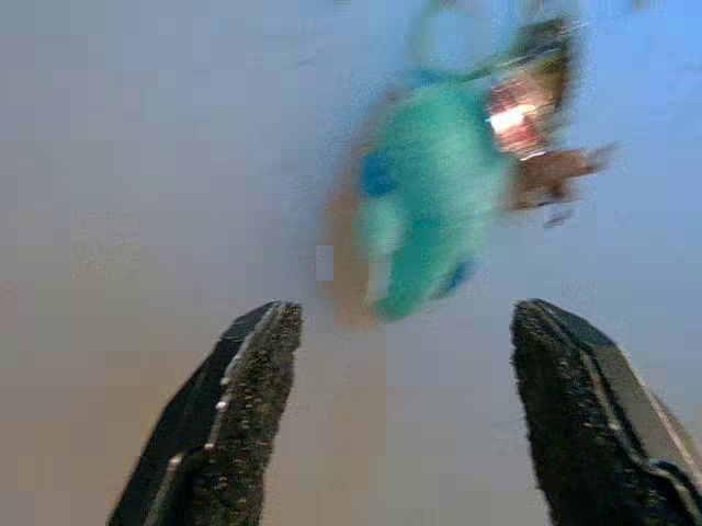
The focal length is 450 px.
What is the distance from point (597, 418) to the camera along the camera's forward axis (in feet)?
0.239

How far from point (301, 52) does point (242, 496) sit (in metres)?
0.162

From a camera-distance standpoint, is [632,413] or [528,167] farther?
[528,167]

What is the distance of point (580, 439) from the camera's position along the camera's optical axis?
76mm

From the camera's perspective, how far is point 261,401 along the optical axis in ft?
0.289

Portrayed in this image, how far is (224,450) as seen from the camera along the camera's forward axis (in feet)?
0.237

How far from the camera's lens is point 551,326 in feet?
0.303

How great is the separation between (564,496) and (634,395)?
0.023 m

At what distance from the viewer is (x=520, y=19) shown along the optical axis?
0.569ft

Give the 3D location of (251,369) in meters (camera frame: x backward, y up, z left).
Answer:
(-0.085, -0.021, 0.020)

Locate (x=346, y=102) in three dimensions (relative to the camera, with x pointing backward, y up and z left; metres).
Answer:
(-0.187, 0.067, 0.004)

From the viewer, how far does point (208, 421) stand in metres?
0.071

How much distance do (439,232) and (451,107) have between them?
0.044 meters

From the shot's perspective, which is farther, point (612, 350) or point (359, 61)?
point (359, 61)

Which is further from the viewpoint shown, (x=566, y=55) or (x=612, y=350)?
(x=566, y=55)

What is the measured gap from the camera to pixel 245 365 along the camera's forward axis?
0.271 ft
